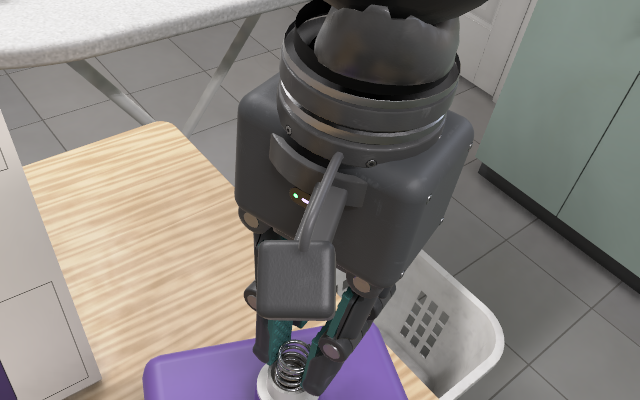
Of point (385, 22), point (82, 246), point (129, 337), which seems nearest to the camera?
point (385, 22)

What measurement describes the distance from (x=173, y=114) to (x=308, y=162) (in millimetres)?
1909

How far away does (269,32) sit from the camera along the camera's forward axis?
2.509 meters

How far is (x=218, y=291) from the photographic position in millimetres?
567

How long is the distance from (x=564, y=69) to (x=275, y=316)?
157.3 cm

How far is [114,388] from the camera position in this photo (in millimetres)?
486

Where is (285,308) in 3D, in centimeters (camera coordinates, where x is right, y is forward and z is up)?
(-1.0, 18.1, -3.3)

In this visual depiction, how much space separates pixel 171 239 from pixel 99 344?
0.427ft

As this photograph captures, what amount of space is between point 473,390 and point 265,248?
1376 millimetres

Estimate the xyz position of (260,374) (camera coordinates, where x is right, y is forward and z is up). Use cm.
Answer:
(-3.4, 34.7, -10.0)

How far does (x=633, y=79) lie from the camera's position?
1.439 metres

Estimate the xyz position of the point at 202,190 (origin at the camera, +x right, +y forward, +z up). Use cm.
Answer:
(-12.9, 66.0, 1.0)

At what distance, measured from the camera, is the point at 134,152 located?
690mm

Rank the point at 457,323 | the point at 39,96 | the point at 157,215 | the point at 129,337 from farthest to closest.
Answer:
the point at 39,96 > the point at 457,323 > the point at 157,215 > the point at 129,337

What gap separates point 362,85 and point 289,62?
28 mm

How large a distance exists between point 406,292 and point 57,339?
1.047m

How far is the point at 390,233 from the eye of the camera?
0.707 ft

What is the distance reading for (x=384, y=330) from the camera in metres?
1.508

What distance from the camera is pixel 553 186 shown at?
68.07 inches

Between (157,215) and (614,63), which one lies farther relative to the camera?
(614,63)

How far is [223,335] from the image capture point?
534 millimetres

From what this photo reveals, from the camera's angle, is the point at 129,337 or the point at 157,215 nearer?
the point at 129,337

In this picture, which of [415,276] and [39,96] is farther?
[39,96]
